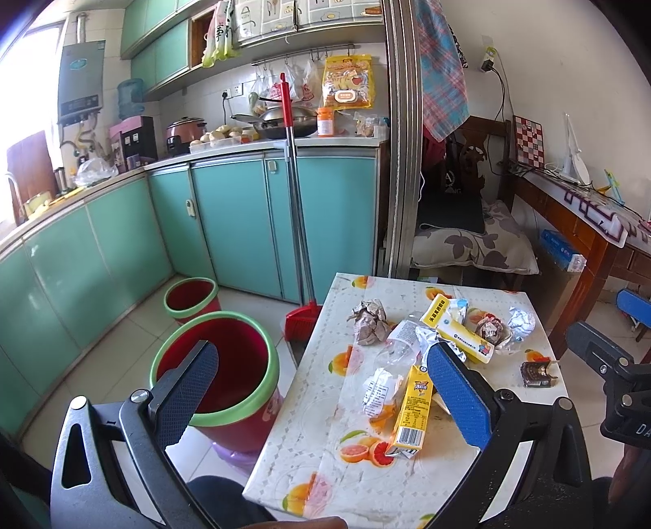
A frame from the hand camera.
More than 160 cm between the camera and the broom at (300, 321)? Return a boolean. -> false
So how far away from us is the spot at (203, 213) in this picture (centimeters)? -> 110 cm
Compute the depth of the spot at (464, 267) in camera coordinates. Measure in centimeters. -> 83 cm
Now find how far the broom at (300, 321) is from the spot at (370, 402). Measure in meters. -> 0.62 m
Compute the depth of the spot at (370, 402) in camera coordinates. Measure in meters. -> 0.31 m
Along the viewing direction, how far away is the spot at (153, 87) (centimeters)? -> 107 cm
